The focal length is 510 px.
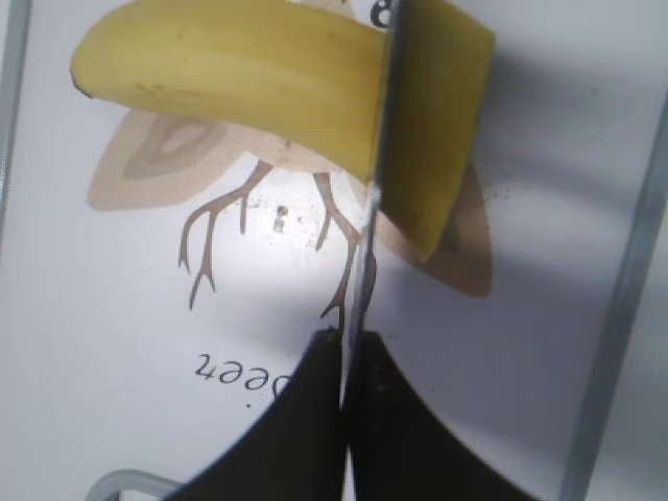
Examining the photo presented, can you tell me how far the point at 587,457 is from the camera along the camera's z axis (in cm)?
16.0

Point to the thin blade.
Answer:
(378, 158)

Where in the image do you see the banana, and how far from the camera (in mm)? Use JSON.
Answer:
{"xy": [241, 73], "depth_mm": 121}

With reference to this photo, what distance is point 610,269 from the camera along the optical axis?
5.98 inches

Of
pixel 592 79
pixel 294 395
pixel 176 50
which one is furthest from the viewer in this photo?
pixel 592 79

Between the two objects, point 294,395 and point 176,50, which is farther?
point 176,50

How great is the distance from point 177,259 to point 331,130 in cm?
7.7

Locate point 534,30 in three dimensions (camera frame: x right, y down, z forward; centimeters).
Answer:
(5.7, -5.9, 15.1)

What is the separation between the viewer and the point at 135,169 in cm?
16.8

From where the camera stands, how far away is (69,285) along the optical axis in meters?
0.173

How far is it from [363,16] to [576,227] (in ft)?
0.291

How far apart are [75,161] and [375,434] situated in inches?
5.49

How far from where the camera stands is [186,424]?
17.1 cm

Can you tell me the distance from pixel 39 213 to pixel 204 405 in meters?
0.083

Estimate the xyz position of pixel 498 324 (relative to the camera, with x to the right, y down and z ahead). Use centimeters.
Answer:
(4.9, 2.7, 15.7)

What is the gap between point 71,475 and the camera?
0.586 ft

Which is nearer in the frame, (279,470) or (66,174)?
(279,470)

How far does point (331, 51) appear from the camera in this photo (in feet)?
0.387

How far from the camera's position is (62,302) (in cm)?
17.3
